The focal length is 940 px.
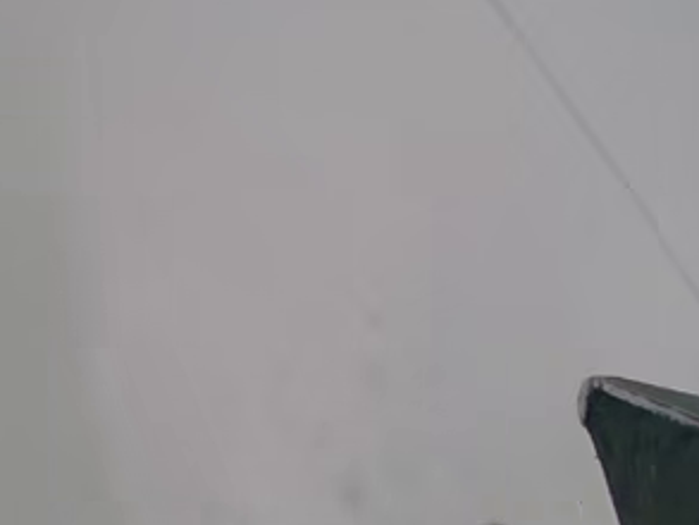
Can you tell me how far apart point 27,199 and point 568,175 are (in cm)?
15.5

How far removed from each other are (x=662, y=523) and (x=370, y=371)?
0.120m

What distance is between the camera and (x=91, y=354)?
171 mm

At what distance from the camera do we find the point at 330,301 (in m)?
0.209

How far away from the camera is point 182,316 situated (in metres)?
0.187

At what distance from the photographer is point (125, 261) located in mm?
183

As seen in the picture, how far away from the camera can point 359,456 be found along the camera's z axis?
7.78 inches

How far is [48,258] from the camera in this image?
17.3 centimetres

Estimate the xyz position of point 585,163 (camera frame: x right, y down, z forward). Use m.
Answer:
(0.065, -0.028, 0.276)

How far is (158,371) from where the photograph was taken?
0.179 m

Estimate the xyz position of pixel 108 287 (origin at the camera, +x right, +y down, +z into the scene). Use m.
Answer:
(-0.048, 0.005, 0.179)

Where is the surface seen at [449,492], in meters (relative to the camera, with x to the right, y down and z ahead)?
(0.021, 0.050, 0.205)

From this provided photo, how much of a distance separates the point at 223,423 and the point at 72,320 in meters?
0.036

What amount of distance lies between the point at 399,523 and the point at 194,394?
0.170 feet

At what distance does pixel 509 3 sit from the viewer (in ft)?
0.935

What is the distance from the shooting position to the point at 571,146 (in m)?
0.276

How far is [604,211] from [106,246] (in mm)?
149
